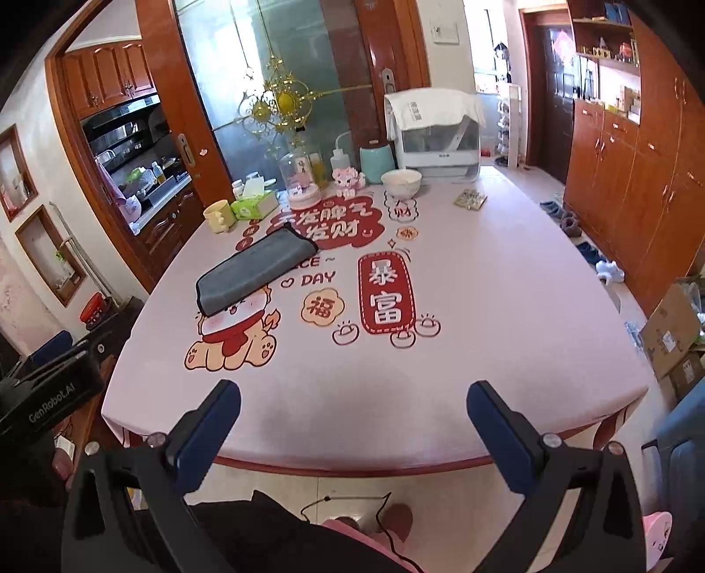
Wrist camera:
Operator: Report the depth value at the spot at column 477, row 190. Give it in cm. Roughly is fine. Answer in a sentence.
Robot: The depth of the spot at column 477, row 190 is 70 cm.
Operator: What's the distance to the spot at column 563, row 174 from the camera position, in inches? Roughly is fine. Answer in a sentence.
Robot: The range from the camera to the spot at column 563, row 174 is 82 in.
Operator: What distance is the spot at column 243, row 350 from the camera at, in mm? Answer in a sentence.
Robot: The spot at column 243, row 350 appears at a camera distance of 451 mm.
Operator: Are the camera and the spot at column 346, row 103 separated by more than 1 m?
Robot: No.
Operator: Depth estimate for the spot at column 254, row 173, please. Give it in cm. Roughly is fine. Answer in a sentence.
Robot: The distance from the camera to the spot at column 254, row 173 is 85 cm.
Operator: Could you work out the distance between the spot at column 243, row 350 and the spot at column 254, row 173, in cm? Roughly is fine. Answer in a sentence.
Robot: The distance of the spot at column 243, row 350 from the spot at column 254, row 173 is about 70 cm.
